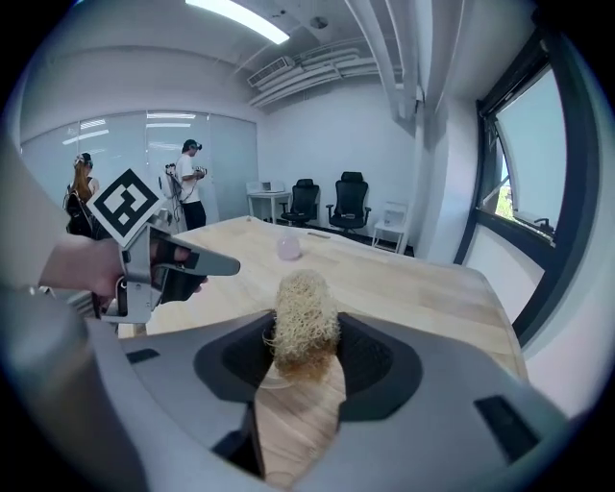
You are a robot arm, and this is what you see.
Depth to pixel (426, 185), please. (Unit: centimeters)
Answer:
It's roughly 144cm from the lens.
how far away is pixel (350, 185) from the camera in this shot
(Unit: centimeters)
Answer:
Looks like 213cm.
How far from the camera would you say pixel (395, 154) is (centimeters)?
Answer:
Around 172cm.
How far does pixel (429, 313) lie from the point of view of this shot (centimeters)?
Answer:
It's about 23cm away.
